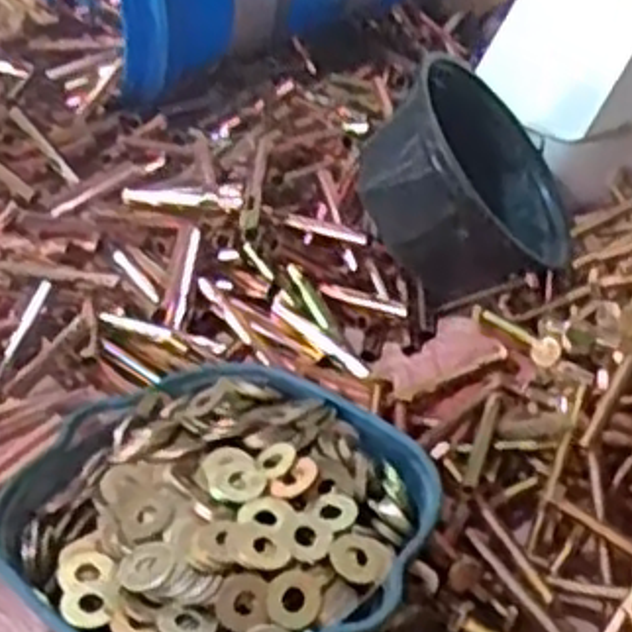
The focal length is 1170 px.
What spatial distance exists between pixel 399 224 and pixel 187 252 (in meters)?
0.146

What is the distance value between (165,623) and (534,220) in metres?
0.437

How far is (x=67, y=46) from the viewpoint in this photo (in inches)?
39.21

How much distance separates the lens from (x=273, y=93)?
0.955 metres

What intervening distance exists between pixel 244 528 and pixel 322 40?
65.7 centimetres

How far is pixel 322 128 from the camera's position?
0.913m

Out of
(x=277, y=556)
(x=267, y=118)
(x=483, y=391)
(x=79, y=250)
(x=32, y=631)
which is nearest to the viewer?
(x=277, y=556)

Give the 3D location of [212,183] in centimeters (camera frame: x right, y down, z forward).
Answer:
(-7.2, -9.4, 83.1)

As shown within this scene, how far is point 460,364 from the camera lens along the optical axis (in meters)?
0.751

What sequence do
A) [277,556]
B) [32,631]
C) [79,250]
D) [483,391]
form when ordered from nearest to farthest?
[277,556] → [32,631] → [483,391] → [79,250]

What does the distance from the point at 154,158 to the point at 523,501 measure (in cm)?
43.6

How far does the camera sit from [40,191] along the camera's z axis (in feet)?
2.845

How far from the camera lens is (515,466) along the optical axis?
665 millimetres

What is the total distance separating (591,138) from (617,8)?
102 mm

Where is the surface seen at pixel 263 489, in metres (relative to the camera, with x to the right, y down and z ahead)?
(-0.024, 0.083, 0.565)

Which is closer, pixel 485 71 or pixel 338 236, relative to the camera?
pixel 338 236

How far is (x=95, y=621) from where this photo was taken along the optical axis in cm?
51.4

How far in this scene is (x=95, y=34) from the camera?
1.011m

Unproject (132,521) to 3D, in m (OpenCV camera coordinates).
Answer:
(-0.083, 0.093, 0.546)

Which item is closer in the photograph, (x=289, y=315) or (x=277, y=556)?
(x=277, y=556)

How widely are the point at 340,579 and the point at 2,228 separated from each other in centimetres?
43.2

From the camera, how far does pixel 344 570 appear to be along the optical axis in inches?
20.79
